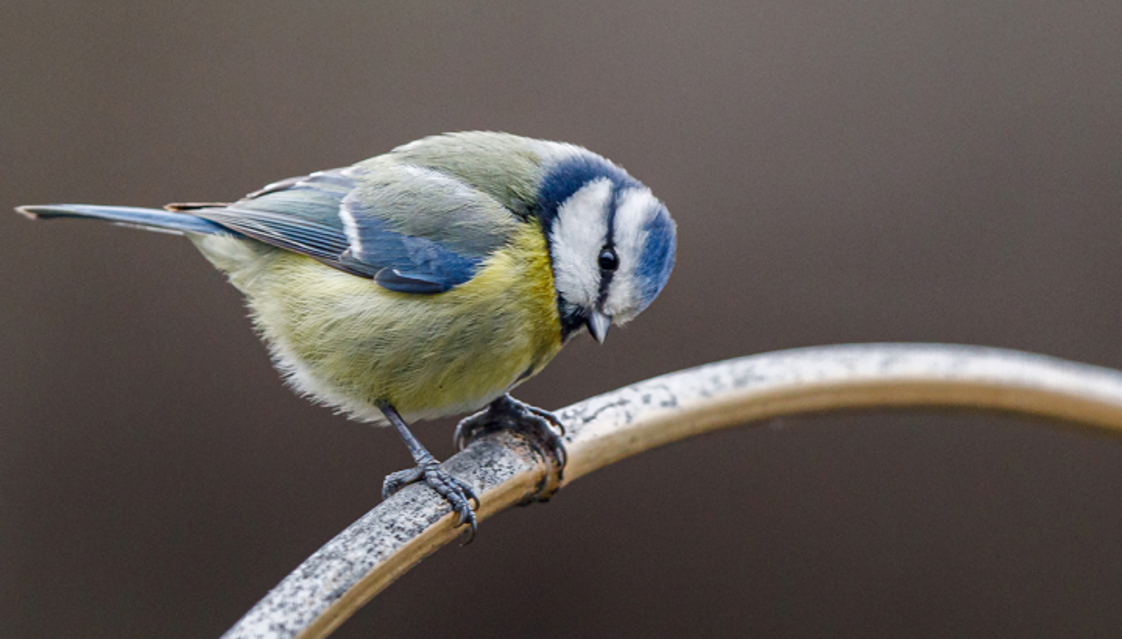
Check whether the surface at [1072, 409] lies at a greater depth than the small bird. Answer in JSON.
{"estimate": false}

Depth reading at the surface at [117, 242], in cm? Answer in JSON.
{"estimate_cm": 32.0}

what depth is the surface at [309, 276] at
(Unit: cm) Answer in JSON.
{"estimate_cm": 25.1}

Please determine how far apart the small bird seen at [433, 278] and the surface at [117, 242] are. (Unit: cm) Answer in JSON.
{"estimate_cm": 10.9}

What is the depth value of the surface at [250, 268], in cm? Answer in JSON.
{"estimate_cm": 26.0}

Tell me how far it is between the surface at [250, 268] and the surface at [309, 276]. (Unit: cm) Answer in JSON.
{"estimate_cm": 1.4}

